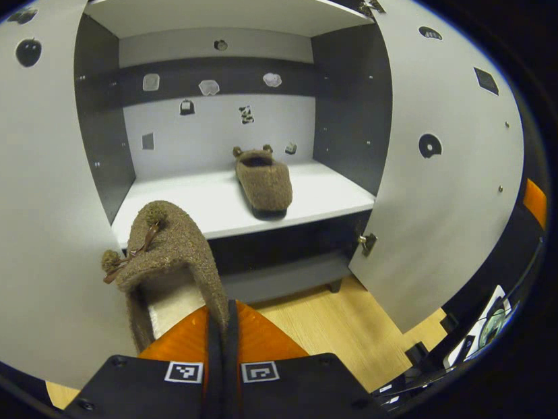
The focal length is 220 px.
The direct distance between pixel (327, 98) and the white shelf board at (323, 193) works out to 0.32 metres.
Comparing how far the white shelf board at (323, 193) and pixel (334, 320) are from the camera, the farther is pixel (334, 320).
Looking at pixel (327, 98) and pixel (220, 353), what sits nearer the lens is pixel (220, 353).
